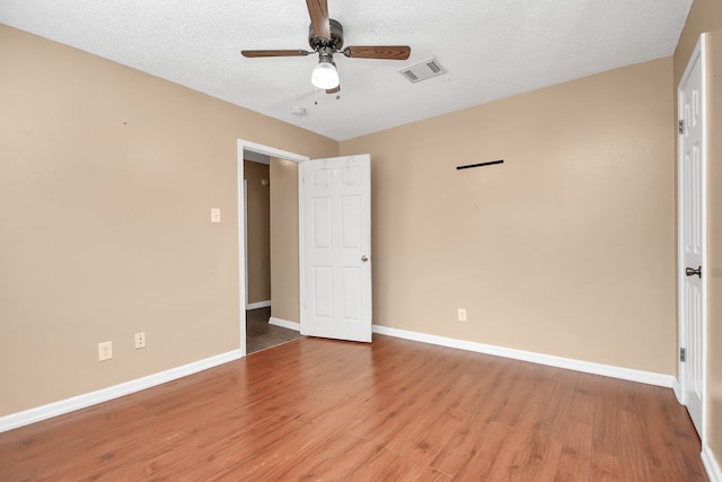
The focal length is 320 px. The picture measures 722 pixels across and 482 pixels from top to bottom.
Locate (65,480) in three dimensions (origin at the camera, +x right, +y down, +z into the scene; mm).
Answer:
(-1434, 1163, 1555)

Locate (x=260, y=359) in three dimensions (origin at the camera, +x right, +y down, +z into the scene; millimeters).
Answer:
(-976, 1145, 3092)

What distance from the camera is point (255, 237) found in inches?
220

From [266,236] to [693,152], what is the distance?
5.28 metres

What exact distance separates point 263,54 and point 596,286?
118 inches

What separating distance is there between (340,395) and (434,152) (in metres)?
2.59

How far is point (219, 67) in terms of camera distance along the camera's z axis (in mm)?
2473

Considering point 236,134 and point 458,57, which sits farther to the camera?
point 236,134

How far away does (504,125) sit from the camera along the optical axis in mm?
3070

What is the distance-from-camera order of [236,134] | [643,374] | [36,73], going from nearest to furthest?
[36,73] → [643,374] → [236,134]

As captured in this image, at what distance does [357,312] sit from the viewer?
11.8ft

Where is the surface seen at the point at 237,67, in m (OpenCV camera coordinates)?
(-0.96, -1.34, 2.47)

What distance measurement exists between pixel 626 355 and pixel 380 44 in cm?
301

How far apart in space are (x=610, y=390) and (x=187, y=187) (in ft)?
12.3

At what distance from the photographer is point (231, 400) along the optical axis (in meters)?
2.32

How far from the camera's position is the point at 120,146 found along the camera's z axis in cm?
241

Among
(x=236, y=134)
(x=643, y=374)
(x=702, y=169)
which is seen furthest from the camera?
(x=236, y=134)

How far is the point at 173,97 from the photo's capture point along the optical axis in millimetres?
2703

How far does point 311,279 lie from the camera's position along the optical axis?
152 inches

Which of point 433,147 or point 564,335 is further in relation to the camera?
point 433,147

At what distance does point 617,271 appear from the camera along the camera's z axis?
256cm

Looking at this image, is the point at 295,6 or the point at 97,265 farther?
the point at 97,265

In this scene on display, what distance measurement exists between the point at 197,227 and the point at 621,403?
3528 mm
